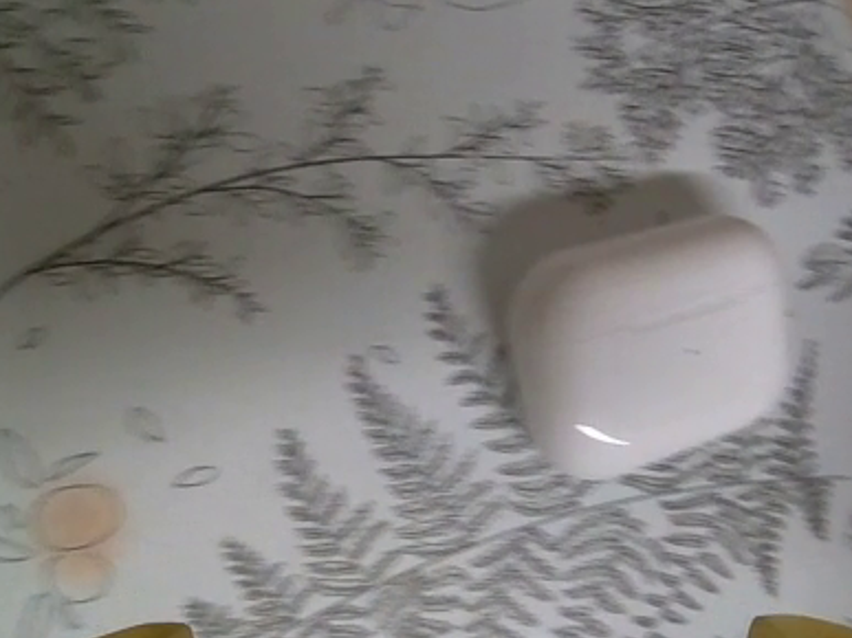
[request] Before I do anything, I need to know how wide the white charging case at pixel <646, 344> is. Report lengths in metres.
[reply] 0.057
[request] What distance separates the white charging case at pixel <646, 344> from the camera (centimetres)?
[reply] 15.4
